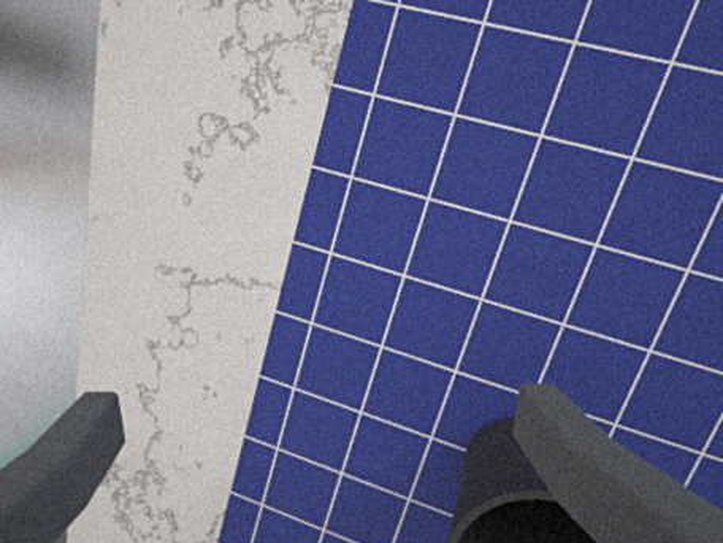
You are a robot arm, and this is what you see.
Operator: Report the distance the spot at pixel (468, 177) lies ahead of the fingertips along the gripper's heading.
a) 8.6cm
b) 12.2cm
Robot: b)
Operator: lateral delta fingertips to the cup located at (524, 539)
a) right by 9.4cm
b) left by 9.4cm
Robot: a)
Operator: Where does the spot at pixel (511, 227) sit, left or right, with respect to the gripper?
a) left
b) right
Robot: b)
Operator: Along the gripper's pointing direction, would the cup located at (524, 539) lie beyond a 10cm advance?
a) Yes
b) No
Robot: b)
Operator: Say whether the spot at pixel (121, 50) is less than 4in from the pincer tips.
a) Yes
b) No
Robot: b)
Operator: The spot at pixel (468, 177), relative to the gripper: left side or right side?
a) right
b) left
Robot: a)
